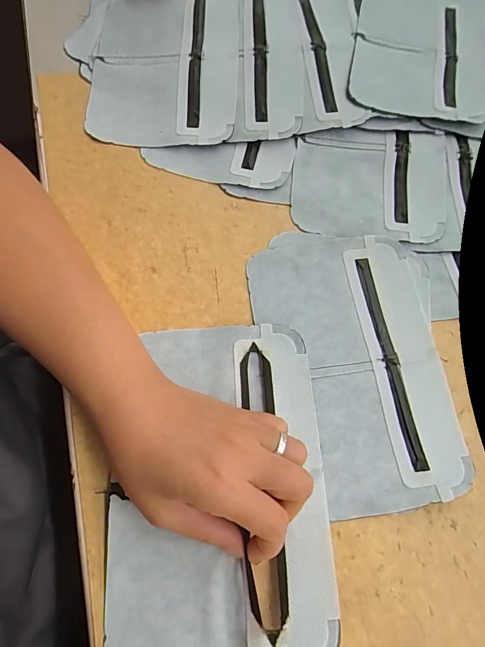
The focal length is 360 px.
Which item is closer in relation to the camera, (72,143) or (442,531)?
(442,531)

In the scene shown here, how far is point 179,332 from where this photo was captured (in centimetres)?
26.2

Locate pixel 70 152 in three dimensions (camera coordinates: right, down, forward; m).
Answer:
(-0.144, -0.143, 0.304)

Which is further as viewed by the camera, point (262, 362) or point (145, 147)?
point (145, 147)

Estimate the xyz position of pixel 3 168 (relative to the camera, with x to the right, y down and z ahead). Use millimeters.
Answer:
(-154, -100, 236)

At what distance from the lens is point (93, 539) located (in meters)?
0.212

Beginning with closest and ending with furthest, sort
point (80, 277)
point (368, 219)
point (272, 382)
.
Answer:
point (80, 277) < point (272, 382) < point (368, 219)

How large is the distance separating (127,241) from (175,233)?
37 millimetres

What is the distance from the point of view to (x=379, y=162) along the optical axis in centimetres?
31.5

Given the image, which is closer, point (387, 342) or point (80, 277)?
point (80, 277)

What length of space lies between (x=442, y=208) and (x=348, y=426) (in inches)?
7.83

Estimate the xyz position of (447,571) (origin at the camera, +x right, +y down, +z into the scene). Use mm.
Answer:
(126, 153, 224)

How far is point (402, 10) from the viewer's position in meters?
0.364

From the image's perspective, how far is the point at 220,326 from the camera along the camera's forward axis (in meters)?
0.265

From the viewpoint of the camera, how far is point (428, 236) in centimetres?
29.8

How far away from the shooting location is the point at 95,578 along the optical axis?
0.676ft

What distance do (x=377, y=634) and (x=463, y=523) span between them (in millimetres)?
85

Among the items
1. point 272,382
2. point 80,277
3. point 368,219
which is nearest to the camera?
point 80,277

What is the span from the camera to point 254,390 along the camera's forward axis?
9.93 inches

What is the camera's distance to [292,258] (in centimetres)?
28.9

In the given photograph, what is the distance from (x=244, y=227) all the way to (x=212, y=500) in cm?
20.4

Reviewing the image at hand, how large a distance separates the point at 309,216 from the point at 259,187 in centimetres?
4.9

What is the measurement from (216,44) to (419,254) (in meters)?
0.259
